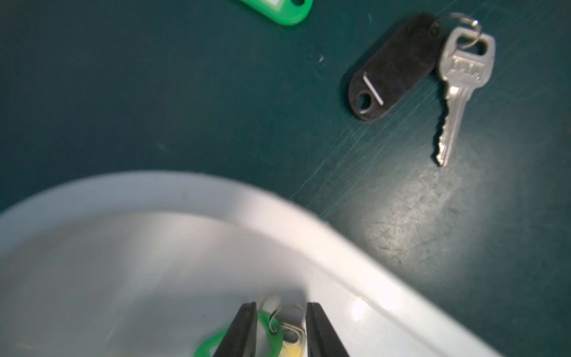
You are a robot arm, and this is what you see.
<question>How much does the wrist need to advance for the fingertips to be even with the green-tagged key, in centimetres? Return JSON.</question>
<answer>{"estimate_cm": 4}</answer>
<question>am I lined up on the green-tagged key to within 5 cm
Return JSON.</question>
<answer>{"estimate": false}</answer>
